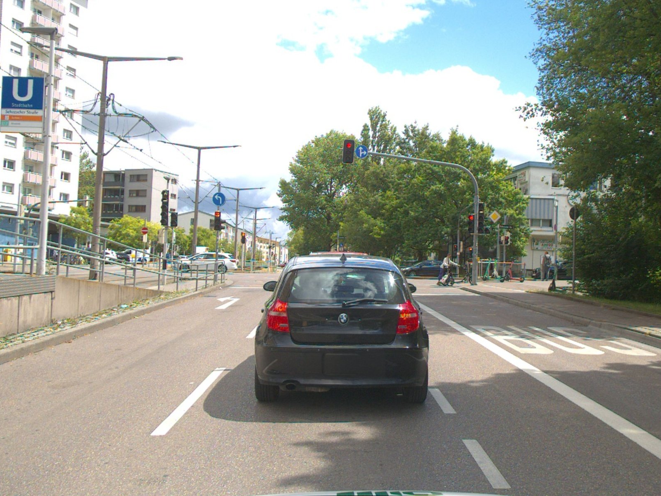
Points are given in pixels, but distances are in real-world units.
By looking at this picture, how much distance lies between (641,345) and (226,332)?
7227mm

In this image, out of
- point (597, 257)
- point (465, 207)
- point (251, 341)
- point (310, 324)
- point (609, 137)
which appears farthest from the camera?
point (465, 207)

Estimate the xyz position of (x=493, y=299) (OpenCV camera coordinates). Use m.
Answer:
(5.36, 1.62, 21.67)

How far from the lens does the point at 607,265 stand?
2228cm

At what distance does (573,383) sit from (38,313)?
8.21 metres

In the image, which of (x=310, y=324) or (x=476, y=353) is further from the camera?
(x=476, y=353)

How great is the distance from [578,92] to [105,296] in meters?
16.7

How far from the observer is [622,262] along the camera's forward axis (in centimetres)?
2125

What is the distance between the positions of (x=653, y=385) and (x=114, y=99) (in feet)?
90.6

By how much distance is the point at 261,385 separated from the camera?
7.46 m

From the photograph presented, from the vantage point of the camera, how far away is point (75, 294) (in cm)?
1242

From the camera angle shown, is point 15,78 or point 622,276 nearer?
point 15,78

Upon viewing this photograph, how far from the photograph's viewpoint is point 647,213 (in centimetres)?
2517

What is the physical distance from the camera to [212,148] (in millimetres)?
54472

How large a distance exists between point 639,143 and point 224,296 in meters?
12.9

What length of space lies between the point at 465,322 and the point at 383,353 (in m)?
8.99

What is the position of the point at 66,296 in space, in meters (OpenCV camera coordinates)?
(-4.70, 0.82, 12.08)

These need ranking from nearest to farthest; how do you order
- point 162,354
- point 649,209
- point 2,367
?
1. point 2,367
2. point 162,354
3. point 649,209

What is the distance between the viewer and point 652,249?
24932mm

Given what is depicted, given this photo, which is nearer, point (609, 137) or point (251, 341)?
point (251, 341)

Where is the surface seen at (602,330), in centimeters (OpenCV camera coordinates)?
(554, 160, 1341)

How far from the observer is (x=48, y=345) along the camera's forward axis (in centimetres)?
994

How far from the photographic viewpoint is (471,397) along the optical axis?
6941 mm
